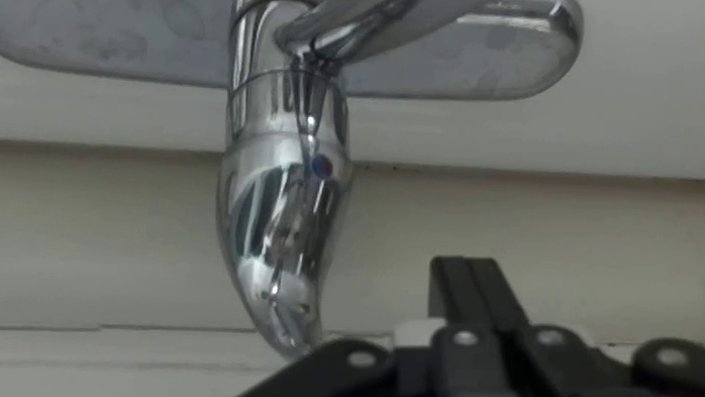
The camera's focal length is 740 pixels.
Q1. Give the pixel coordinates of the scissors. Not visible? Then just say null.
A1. null

